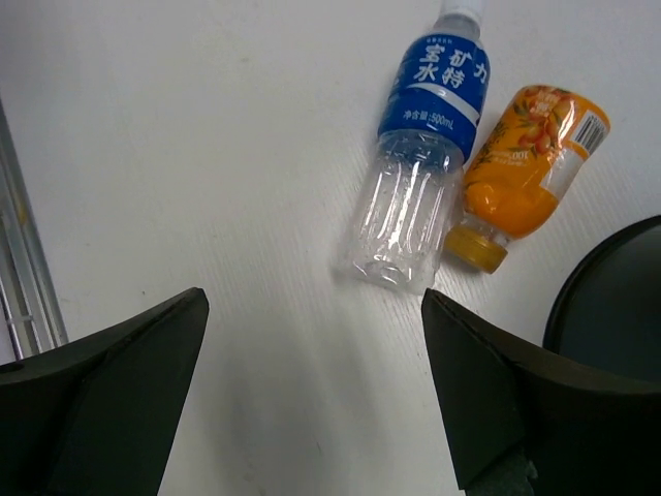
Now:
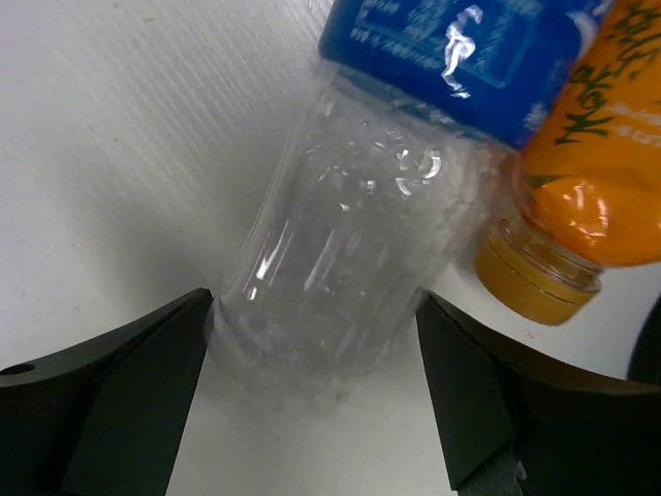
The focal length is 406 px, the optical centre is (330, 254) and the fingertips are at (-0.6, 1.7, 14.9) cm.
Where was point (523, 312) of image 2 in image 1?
[474, 264]
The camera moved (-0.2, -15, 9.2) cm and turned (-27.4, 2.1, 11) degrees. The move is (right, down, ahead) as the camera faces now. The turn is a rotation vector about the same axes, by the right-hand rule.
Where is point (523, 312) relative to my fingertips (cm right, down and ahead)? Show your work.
Match in image 1: (474, 264)
Lens distortion: small
Without the rotation = (474, 264) rotated by (27.4, -2.1, -11) degrees = (454, 27)
Shift in y = 27 − 312 = -285 px
Pixels from centre = 27 − 254 = -227 px
Depth = (focal length × move down − pixels from centre × move ahead) / shift = (406 × (-15) − (-227) × 9.2) / (-285) = (-6090 − (-2088.4)) / (-285) = -4001.6 / (-285) = 14.0 cm
Right of the camera = (x − centre x) × depth / focal length = (523 − 330) × 14.0 / 406 = 6.7 cm
Down from the camera = (y − centre y) × depth / focal length = (312 − 254) × 14.0 / 406 = 2.0 cm
From the fingertips = (right, down, depth) − fingertips = (6.7, 2.0, 14.0) − (-0.6, 1.7, 14.9) = (7.3, 0.3, -0.9) cm
Between the fingers? no
